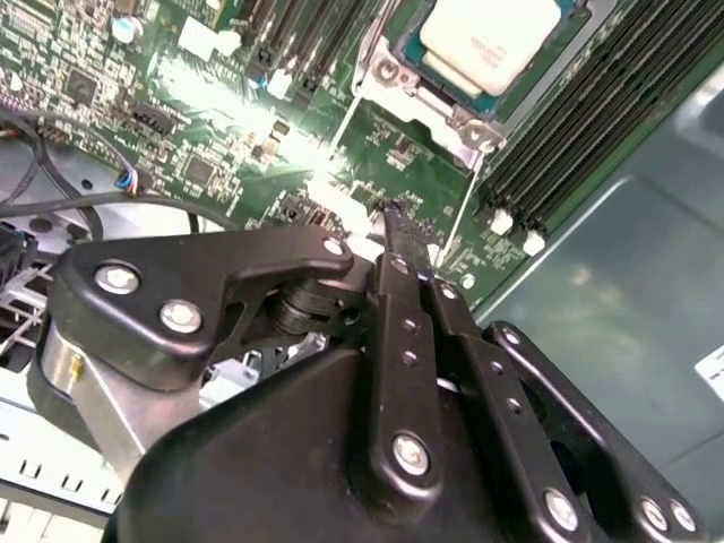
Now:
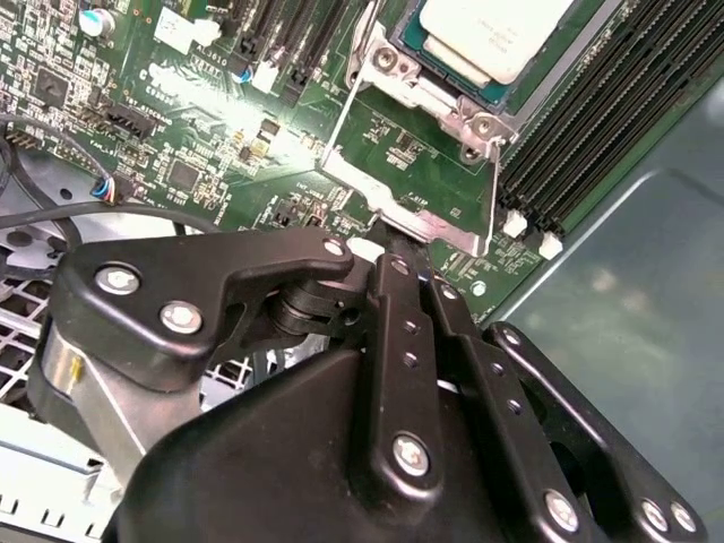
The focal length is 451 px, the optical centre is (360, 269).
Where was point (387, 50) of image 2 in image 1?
[389, 62]
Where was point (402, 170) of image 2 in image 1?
[400, 170]
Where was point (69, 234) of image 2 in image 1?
[92, 222]
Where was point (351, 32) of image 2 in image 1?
[358, 44]
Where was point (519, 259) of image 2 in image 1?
[506, 255]
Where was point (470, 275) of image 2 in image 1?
[460, 269]
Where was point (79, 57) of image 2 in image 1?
[109, 59]
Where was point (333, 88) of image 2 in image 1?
[339, 95]
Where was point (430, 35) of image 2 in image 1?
[429, 50]
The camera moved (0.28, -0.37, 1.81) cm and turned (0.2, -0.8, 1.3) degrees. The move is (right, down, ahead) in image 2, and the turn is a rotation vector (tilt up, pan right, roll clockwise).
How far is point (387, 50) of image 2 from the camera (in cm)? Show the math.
Same point in image 1: (389, 62)
Lens distortion: small
With the camera's turn undone = (389, 62) rotated by (-0.2, 0.8, -1.3) degrees = (391, 63)
Shift in y = 63 - 50 = 13 px
Pixels from centre = 63 - 269 = -206 px
Depth = (focal length * move down - pixels from centre * move ahead) / shift = (451 * (-0.37) - (-206) * 1.81) / 13 = (-166.87 - (-372.86)) / 13 = 205.99 / 13 = 15.8 cm
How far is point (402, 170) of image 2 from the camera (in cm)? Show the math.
Same point in image 1: (400, 170)
Lens distortion: small
With the camera's turn undone = (400, 170) rotated by (-0.2, 0.8, -1.3) degrees = (404, 171)
Shift in x = 404 - 402 = 2 px, too small to triangulate
Estimated depth ~ 19.3 cm
